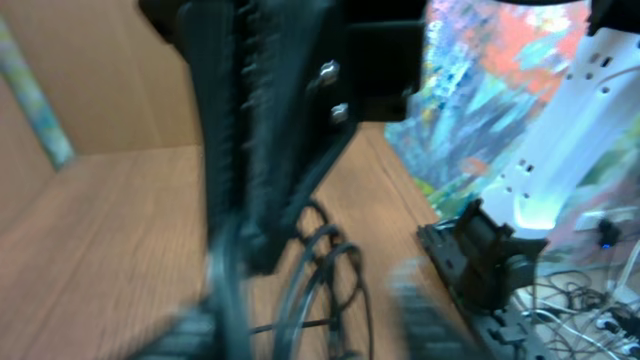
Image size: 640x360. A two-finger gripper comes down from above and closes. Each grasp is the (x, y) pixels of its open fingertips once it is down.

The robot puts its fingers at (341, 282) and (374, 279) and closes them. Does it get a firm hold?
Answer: Yes

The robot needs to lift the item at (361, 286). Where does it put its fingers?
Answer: [[346, 290], [372, 290]]

